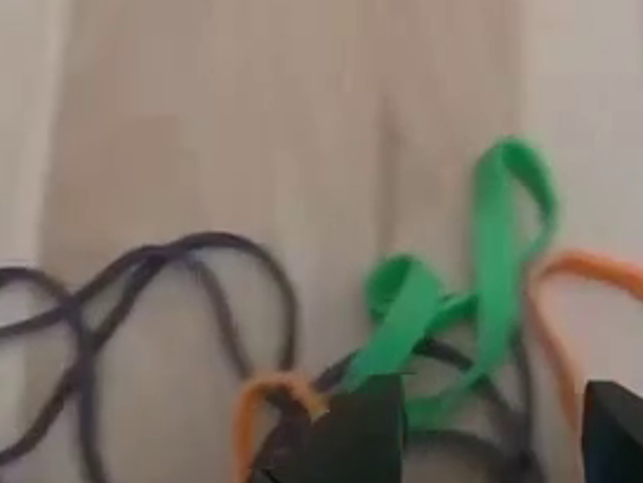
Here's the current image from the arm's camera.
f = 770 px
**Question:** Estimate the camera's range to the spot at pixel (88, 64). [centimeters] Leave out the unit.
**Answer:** 16.7

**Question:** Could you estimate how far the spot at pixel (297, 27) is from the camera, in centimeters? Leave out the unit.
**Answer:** 15.6

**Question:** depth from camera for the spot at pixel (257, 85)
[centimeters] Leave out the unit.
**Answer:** 15.5

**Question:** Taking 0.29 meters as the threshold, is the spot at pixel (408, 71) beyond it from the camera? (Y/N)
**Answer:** N

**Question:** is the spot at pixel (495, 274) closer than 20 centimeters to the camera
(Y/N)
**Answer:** Y

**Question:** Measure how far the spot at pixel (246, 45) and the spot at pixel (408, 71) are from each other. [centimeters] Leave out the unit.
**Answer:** 3.4

